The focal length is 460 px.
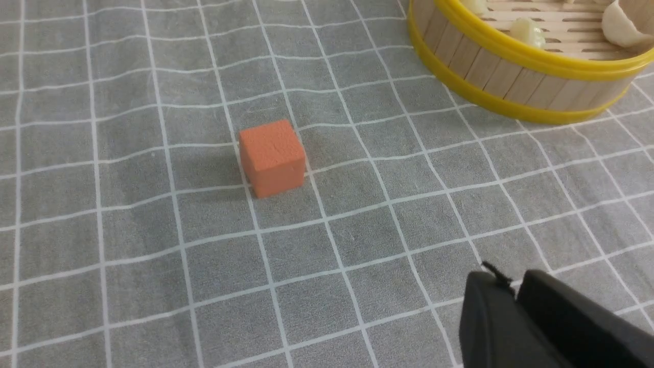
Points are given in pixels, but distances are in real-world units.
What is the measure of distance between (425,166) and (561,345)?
26.5 centimetres

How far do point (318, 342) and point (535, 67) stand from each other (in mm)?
258

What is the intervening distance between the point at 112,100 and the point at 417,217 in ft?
0.785

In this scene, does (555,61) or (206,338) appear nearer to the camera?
(206,338)

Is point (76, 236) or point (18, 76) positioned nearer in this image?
point (76, 236)

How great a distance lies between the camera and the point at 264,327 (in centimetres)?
27.1

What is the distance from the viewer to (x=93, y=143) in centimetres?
32.1

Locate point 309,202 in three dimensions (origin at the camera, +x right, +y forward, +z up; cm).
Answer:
(-1.5, 32.1, -0.9)

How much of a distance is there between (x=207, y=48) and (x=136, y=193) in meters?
0.147

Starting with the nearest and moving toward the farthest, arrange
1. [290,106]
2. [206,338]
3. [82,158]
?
[206,338], [82,158], [290,106]

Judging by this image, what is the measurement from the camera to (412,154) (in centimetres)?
35.8

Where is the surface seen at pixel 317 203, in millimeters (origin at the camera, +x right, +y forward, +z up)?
(-9, 322, -10)

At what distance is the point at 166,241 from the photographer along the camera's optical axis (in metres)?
0.291

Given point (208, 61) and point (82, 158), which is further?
point (208, 61)

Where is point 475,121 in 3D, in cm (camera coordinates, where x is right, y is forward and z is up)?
(12.2, 38.6, 5.7)

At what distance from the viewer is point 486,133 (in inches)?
14.97

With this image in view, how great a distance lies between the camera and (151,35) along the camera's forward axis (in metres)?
0.384

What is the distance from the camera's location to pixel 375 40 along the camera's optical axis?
1.390 feet

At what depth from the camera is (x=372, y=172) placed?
343 millimetres

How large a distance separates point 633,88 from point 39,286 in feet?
1.682

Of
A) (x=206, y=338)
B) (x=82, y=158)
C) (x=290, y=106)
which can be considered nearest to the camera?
(x=206, y=338)

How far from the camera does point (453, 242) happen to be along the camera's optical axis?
32.2 centimetres

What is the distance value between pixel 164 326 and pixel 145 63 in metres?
0.211
